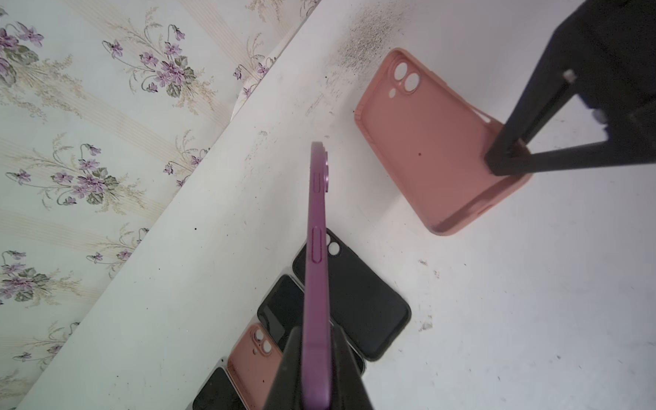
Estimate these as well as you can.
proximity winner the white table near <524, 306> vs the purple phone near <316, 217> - the purple phone
